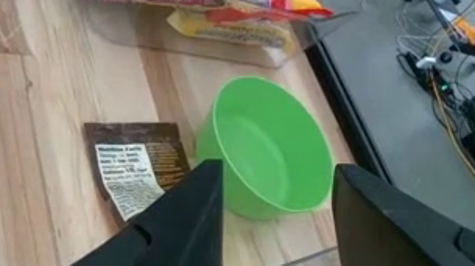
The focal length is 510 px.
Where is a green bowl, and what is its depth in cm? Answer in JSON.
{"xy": [259, 133], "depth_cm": 45.3}
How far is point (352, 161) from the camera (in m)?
0.527
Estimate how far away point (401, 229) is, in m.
0.073
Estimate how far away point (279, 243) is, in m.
0.404
